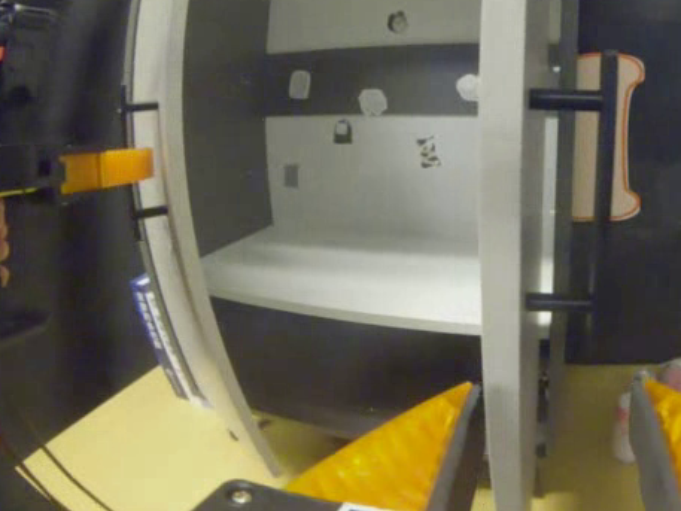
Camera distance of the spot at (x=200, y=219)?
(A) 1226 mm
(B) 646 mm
(B)
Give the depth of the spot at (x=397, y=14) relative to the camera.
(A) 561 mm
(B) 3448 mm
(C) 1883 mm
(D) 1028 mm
(A)
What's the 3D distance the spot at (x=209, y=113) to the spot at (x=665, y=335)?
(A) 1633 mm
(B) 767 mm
(B)
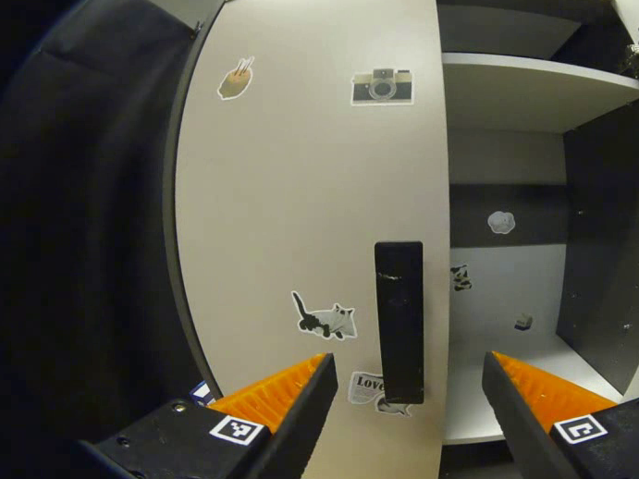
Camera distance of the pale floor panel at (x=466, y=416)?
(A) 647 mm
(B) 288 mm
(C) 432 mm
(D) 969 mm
(B)
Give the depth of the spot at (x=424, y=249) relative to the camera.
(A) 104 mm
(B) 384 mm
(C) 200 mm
(C)
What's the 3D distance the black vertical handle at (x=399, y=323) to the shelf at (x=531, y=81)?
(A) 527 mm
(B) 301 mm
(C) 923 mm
(B)
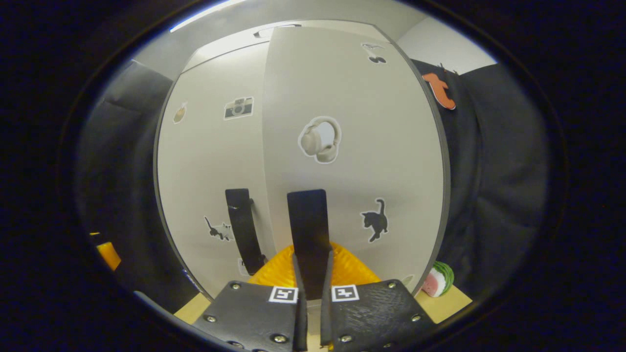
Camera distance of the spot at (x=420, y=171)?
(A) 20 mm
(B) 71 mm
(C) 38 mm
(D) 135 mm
(D)
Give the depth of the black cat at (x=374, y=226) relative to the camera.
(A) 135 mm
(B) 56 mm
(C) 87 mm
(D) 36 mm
(A)
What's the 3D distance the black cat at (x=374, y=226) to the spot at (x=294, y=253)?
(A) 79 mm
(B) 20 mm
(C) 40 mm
(A)
